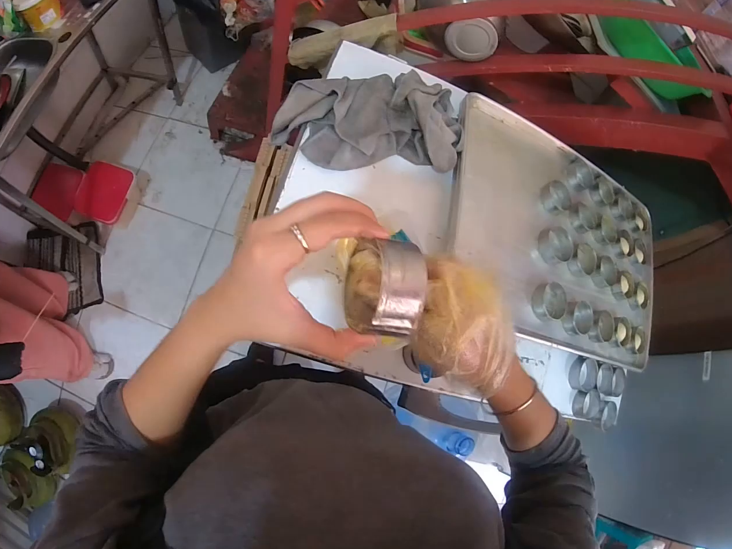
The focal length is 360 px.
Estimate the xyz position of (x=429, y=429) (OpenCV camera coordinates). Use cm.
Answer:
(17.6, 40.5, 86.7)

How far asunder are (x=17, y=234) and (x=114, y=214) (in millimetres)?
478

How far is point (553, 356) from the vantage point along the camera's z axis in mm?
563

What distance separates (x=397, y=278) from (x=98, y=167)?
126.5 centimetres

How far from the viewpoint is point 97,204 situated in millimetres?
942

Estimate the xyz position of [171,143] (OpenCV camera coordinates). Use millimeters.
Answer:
(-765, -534, 1204)

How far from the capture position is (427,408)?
0.496m

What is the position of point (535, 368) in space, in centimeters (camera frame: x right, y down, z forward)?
(29.6, 15.9, 55.0)

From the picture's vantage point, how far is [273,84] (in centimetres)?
80.3

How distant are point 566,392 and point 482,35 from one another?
2.316 feet

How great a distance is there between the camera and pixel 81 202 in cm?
92.3

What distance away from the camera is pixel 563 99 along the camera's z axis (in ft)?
2.515

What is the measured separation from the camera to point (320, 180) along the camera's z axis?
18.98 inches

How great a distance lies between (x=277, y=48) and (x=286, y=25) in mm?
84

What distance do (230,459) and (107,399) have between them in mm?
142

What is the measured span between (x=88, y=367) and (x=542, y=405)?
1.292 meters

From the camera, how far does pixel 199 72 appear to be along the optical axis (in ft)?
4.196

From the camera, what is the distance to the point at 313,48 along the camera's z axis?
0.695m
